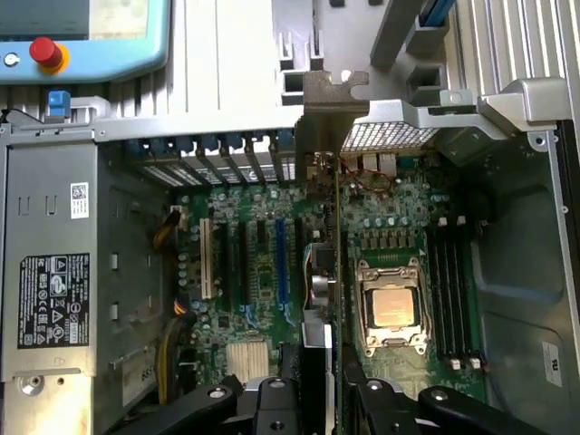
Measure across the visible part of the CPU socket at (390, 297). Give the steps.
Actual size ~ 8.1 cm
Edge pixels: (389, 269), (393, 346)
Size in the image = sqrt((393 - 389)**2 + (346 - 269)**2) = 77 px
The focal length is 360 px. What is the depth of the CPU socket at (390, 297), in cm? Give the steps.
Depth = focal length * actual size / size in the image = 360 * 8.1 / 77 = 37.9 cm
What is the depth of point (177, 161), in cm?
30.1
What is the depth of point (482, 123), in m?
0.27
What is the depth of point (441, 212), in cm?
39.2
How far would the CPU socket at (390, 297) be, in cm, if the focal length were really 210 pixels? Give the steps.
Depth = focal length * actual size / size in the image = 210 * 8.1 / 77 = 22.1 cm
